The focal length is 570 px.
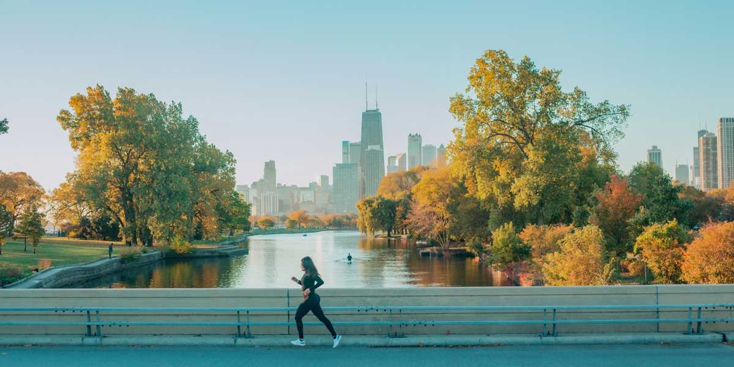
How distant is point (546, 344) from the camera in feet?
32.8

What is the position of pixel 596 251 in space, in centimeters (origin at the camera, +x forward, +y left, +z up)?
(2458, -986, -293)

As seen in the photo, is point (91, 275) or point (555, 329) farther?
point (91, 275)

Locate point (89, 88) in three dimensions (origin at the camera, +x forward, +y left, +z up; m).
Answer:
(56.44, 27.33, 9.37)

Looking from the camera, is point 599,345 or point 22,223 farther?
point 22,223

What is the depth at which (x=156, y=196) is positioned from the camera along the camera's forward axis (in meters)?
54.3

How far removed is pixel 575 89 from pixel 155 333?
33.5 meters

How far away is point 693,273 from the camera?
21766 mm

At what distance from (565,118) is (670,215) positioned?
1113cm

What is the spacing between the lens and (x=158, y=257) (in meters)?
56.2

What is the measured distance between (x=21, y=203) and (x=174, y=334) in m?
76.0

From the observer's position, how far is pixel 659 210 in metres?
28.8

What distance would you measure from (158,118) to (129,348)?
50.2 meters

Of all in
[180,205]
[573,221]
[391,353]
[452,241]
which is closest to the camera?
[391,353]

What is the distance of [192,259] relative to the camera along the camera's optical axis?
58844mm

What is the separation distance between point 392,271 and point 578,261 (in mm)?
23051

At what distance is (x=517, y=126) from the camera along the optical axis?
3788 cm

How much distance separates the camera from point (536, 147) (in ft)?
117

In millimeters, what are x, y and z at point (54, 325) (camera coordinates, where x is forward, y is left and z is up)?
(10555, 5765, -2621)

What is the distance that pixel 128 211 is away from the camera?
57688mm

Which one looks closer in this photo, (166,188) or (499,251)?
(499,251)

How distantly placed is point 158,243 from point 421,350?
189 ft

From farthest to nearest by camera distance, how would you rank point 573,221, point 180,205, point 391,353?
point 180,205, point 573,221, point 391,353
